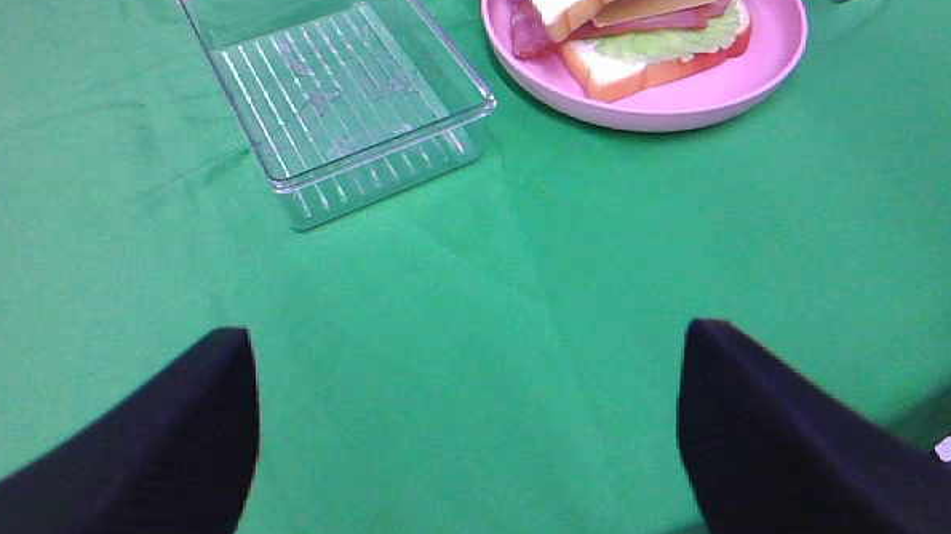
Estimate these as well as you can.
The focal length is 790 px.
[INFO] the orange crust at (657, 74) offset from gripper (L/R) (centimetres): right: 13
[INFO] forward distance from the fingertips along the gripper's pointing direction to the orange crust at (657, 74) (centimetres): 39
